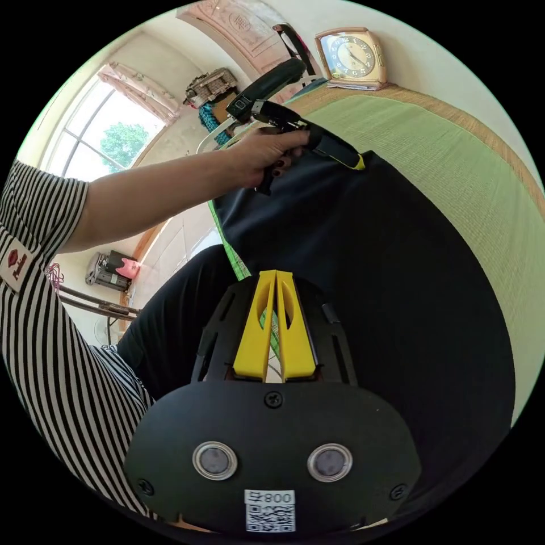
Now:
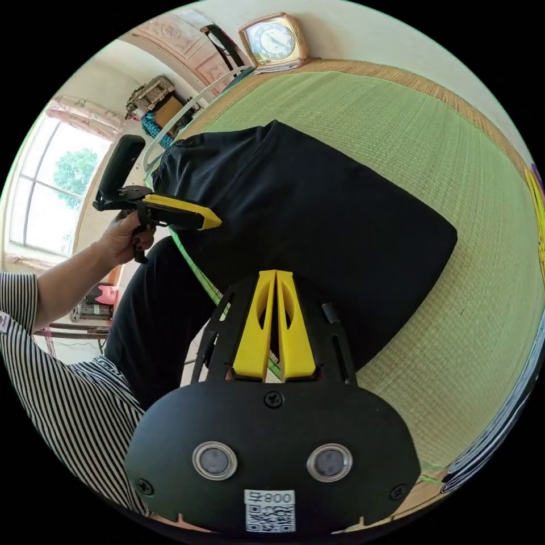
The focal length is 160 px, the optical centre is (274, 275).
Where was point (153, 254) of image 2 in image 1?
[200, 261]
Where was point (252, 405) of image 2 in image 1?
on the gripper
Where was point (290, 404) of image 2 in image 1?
on the gripper
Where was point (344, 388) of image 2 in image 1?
on the gripper
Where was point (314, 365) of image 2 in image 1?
on the gripper
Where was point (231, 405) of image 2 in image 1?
on the gripper
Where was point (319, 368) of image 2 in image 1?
on the gripper
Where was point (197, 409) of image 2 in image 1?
on the gripper
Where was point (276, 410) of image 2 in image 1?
on the gripper
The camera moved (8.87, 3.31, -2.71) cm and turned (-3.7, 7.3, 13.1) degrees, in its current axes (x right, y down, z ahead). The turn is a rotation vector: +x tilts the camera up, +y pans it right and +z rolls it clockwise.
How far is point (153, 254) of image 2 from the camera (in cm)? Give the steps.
Match in image 1: (200, 261)
Lens distortion: too large to triangulate
Estimated depth ≈ 28.3 cm
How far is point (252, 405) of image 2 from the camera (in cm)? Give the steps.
Match in image 1: it moves with the camera, so can't triangulate
Estimated depth ≈ 4.2 cm
